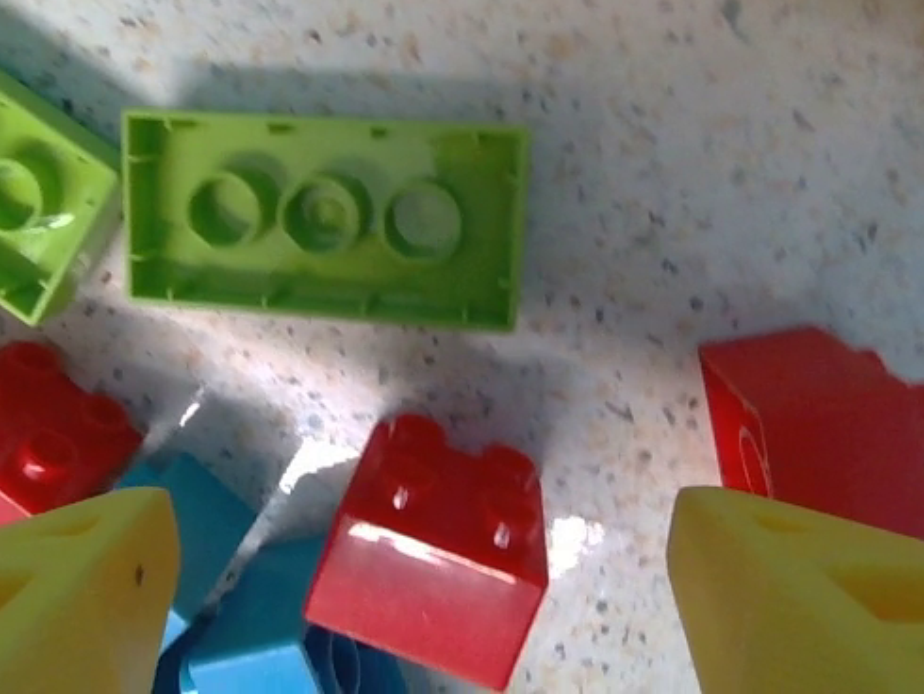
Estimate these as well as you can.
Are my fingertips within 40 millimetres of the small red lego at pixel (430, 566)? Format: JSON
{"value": true}
